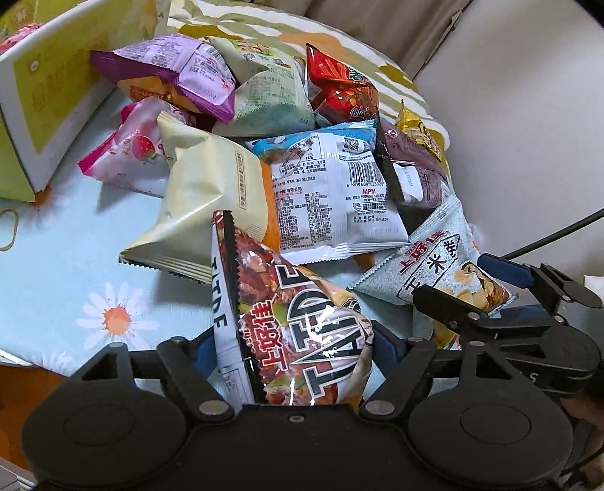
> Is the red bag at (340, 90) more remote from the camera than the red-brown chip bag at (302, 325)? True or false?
True
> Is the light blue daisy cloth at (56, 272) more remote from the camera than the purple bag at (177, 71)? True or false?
False
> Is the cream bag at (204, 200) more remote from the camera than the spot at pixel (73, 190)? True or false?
False
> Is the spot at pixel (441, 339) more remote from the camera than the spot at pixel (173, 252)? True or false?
True
